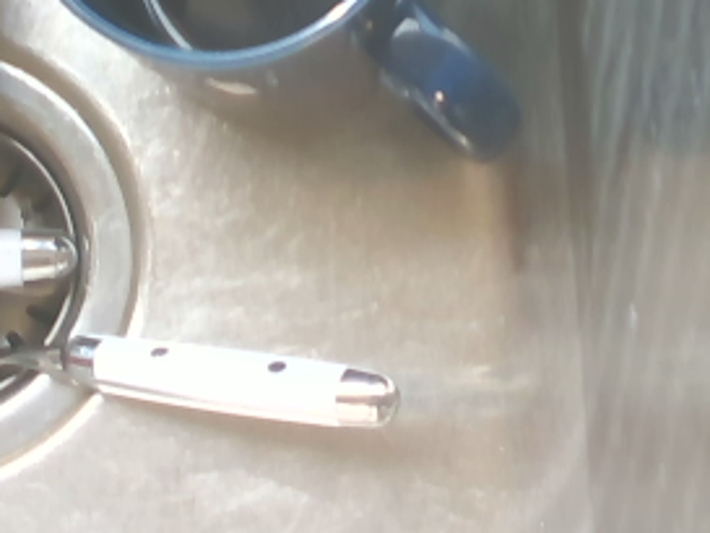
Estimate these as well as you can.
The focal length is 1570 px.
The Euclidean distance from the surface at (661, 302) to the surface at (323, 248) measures 11.2cm.
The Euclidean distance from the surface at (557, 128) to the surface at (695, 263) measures 11.7cm.
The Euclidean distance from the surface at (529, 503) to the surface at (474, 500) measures 1.4cm.
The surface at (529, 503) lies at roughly 41.9cm from the camera.
